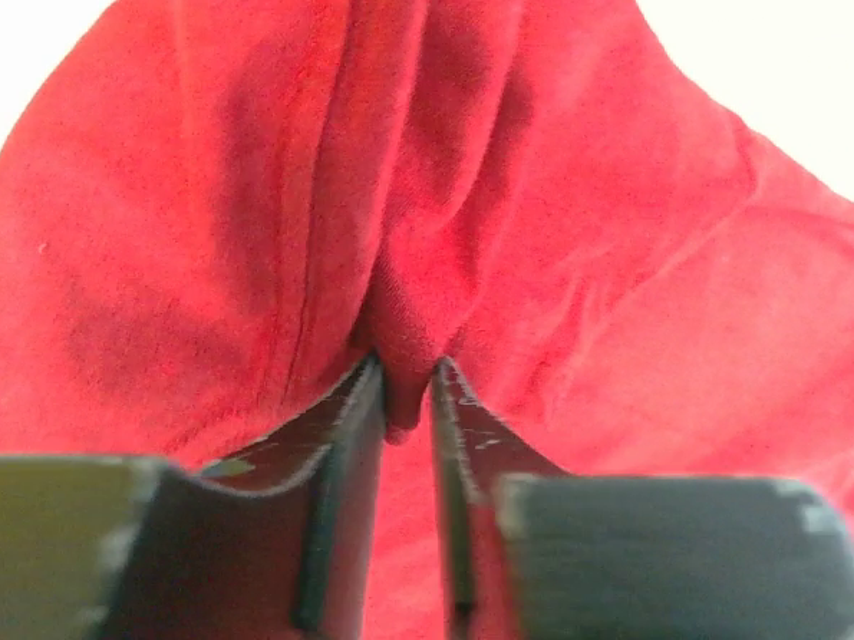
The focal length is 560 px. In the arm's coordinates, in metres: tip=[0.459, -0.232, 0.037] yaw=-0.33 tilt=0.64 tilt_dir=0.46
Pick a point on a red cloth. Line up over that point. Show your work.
Red cloth: pixel (303, 160)
Where the gripper would land: (399, 356)
Offset right in the picture: about -0.019 m
Offset up in the picture: about 0.054 m
Picture right, in the arm's axes = (cos(yaw), sin(yaw)) = (cos(-0.33), sin(-0.33)) = (0.946, -0.324)
Picture up, in the arm's axes = (-sin(yaw), cos(yaw)) = (0.324, 0.946)
Move = offset right * picture right + offset up * picture up = -0.019 * (0.946, -0.324) + 0.054 * (0.324, 0.946) = (0.000, 0.057) m
Target = tip + move = (0.459, -0.232) + (0.000, 0.057) = (0.459, -0.175) m
Length of the move = sqrt(0.000^2 + 0.057^2) = 0.057 m
Lined up already (within 0.02 m)? 0.057 >= 0.02, so no
